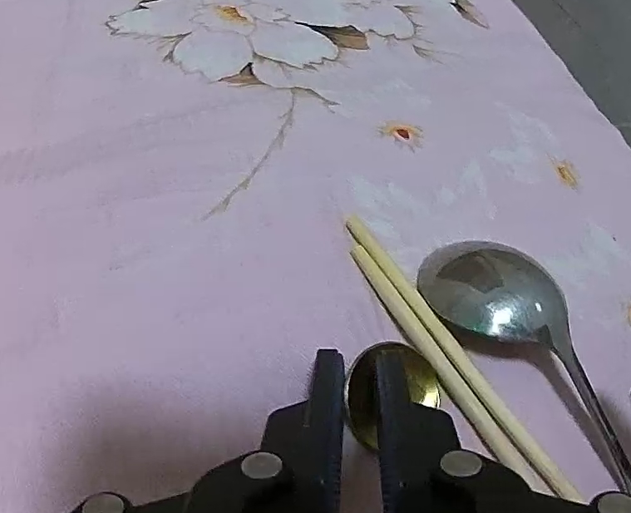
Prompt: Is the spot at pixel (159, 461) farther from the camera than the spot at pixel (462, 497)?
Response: Yes.

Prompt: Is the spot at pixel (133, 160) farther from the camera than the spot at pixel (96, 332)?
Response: Yes.

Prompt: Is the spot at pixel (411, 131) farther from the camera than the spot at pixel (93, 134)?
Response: Yes.

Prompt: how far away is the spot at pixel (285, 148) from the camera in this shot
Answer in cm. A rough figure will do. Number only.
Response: 16

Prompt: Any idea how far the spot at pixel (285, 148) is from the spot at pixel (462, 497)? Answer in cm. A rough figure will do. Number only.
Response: 12

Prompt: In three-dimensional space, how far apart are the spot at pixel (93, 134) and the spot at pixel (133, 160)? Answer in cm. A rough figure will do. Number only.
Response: 2

